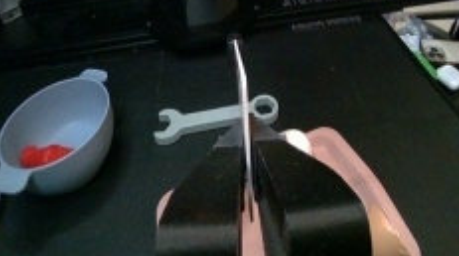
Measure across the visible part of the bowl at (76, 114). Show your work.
True span: about 12.3 cm
Edge pixels: (51, 86), (51, 193)
Span in pixels = 193 - 86 = 107 px
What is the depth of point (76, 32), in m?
0.630
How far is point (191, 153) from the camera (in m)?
0.403
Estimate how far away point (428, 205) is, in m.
0.334
